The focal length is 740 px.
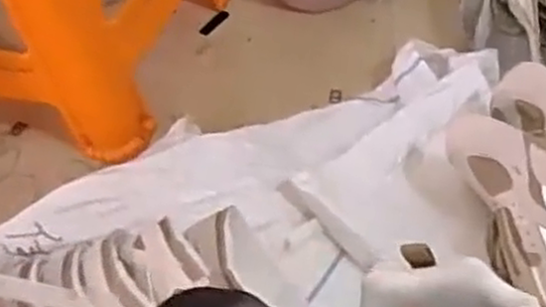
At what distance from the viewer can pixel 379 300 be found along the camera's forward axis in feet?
1.376

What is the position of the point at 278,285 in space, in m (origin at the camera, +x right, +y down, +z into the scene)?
(0.008, 0.125, 0.726)

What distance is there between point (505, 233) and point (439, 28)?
431 millimetres

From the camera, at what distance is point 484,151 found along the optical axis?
2.381 feet

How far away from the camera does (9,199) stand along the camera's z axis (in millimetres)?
1026

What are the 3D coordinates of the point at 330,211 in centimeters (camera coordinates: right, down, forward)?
(6.3, 6.1, 80.0)

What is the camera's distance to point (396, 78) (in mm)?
952

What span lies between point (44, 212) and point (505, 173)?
18.31 inches

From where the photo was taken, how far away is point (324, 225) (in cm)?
80.4

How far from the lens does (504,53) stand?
3.216 feet

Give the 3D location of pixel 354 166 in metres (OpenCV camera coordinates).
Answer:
(0.093, 0.014, 0.831)

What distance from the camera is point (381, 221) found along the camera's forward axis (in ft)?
2.629

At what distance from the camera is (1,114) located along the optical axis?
3.880ft

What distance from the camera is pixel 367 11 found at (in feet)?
3.581
